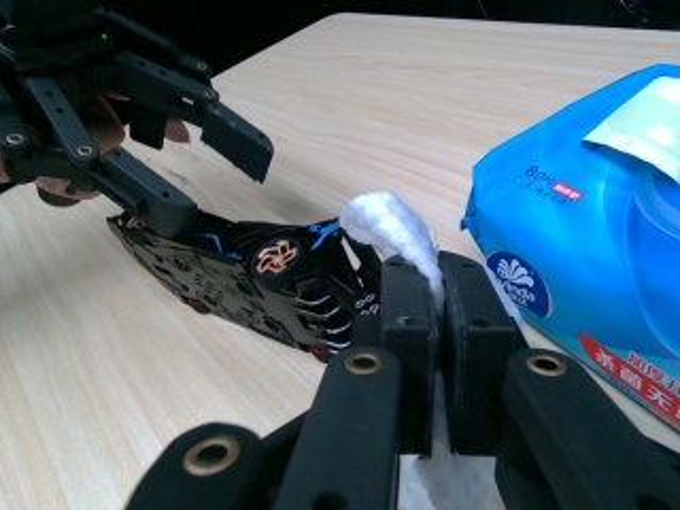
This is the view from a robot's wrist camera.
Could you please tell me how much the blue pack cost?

I'm afraid the photo doesn't show what the blue pack cost.

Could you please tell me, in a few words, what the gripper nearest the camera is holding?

A crumpled white wipe.

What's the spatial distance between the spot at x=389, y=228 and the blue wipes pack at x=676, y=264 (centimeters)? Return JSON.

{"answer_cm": 9.0}

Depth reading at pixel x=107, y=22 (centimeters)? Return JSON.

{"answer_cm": 23.4}

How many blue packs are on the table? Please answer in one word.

One

